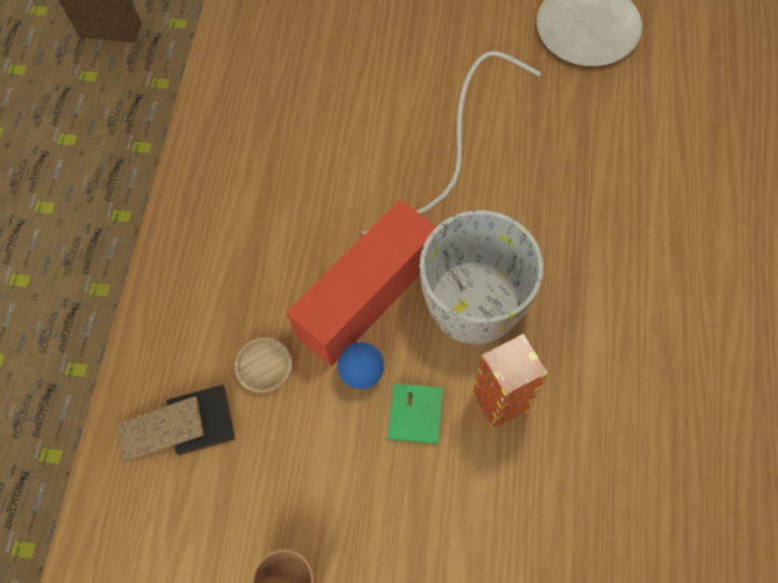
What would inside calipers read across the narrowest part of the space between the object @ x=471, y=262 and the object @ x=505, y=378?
34 mm

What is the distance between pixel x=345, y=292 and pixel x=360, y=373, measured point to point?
97 mm

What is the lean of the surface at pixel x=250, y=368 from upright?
90°

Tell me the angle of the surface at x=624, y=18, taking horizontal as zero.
22°

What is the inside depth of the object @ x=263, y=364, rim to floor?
9 mm

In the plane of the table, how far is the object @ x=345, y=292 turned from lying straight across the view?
48°

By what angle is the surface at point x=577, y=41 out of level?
0°

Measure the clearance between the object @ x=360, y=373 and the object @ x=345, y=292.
5 mm

